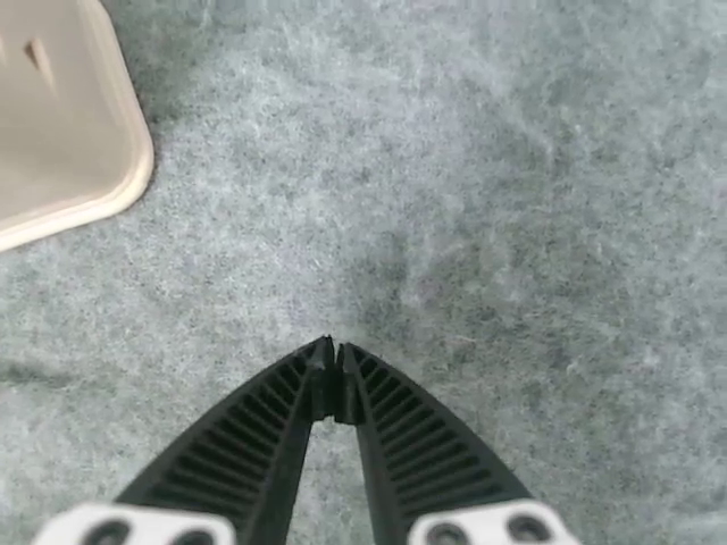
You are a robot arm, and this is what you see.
What's the distance between point (633,519) and point (55,165)?
A. 0.178 m B. 0.123 m C. 0.085 m
Answer: A
Depth of point (389,109) minus depth of point (55,165)?
A. 0.043 m B. 0.028 m C. 0.018 m D. 0.067 m
Answer: B
I'd like the distance from the camera to point (633,519).
A. 0.144 m B. 0.076 m
Answer: A
How far off is point (520,223) from whoever took this picture?
A. 0.068 m B. 0.323 m C. 0.148 m D. 0.703 m
Answer: C
How far off is point (184,399) from whoever took this picture?
A. 0.225 m B. 0.151 m
Answer: B
How much distance separates the camera from point (470,154)?
A. 0.149 m B. 0.105 m
Answer: A
Distance from camera to point (619,321): does it exceed 0.34 m?
A. Yes B. No
Answer: B
